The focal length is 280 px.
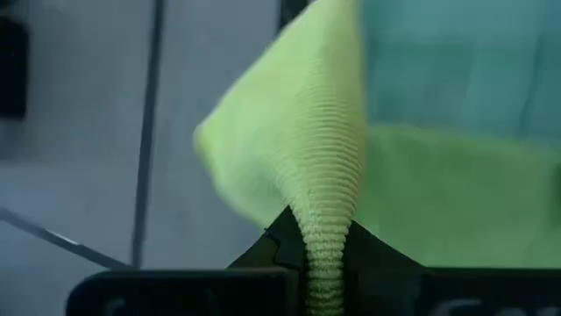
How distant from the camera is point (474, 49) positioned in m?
0.216

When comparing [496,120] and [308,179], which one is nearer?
[308,179]

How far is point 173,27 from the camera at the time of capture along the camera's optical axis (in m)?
1.365

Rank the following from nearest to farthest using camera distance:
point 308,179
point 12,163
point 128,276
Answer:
point 128,276 < point 308,179 < point 12,163

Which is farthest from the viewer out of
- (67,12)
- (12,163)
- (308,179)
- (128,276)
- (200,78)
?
(12,163)

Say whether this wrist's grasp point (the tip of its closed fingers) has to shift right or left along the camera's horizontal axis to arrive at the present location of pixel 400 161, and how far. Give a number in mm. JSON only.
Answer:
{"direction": "right", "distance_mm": 78}

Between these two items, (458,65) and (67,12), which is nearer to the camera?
(458,65)

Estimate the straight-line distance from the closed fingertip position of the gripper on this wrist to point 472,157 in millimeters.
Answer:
161

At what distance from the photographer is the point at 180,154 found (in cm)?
139.6

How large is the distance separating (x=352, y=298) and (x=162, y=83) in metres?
1.540

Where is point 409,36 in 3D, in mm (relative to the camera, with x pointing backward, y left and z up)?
(-232, -105, 102)

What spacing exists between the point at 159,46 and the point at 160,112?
1.068 ft

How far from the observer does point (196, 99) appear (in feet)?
4.390

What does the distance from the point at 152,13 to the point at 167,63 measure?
27.2cm

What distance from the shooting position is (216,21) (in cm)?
127.5

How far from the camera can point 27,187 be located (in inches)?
73.93

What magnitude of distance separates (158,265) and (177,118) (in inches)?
30.83

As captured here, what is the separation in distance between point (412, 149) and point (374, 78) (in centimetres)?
7.1

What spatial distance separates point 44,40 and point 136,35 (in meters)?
0.764

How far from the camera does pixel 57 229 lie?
1796mm

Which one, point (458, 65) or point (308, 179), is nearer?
point (308, 179)

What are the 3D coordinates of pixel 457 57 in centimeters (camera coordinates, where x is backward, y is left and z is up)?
(-22.0, -13.7, 8.1)

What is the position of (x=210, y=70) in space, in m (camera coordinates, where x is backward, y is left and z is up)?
(-1.299, 0.331, 0.412)

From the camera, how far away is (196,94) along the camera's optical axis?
52.60 inches

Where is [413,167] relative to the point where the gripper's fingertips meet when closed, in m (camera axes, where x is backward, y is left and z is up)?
(-0.100, -0.087, 0.014)

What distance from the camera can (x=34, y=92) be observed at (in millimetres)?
1792

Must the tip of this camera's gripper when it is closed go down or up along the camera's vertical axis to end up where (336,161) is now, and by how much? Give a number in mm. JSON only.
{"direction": "up", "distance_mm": 19}
